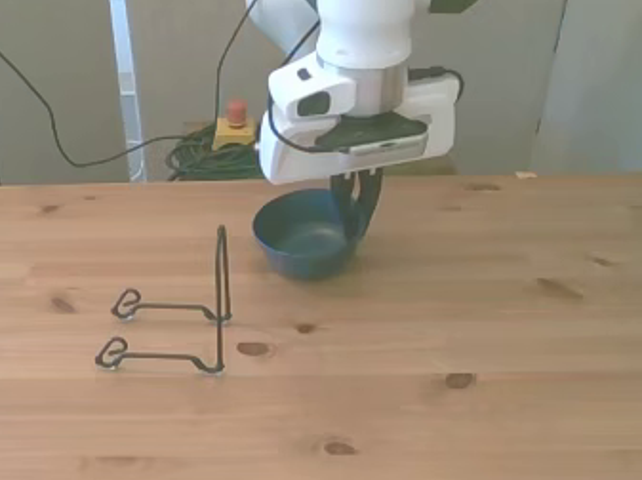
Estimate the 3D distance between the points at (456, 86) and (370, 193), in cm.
13.6
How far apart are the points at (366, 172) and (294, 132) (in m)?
0.105
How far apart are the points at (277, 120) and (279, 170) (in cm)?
5.2
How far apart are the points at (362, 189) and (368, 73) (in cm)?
15.3
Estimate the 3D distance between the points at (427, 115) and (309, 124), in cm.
12.6
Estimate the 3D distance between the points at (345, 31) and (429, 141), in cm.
16.8
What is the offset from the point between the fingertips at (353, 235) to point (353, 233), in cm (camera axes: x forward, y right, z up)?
-1.6, -0.3, 0.2
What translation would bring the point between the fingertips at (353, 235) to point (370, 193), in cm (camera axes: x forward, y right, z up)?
-4.5, 1.0, 4.4
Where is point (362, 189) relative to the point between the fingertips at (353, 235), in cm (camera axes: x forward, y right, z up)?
-5.1, 0.1, 4.8
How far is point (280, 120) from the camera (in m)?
0.703
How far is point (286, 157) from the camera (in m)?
0.727
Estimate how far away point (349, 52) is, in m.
0.656
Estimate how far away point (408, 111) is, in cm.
72.3
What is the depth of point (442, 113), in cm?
73.2
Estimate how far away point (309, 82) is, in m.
0.690
